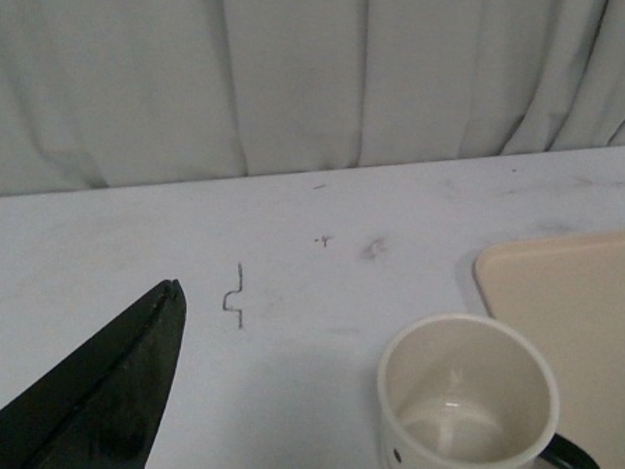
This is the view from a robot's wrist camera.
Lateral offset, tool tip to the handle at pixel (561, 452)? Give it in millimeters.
Right by 97 millimeters
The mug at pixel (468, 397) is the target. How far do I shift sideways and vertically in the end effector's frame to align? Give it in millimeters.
Right by 72 millimeters, down by 252 millimeters
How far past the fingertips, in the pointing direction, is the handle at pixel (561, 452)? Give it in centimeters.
About 8.9 centimeters
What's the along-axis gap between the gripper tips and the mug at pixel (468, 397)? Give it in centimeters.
About 16.9 centimeters
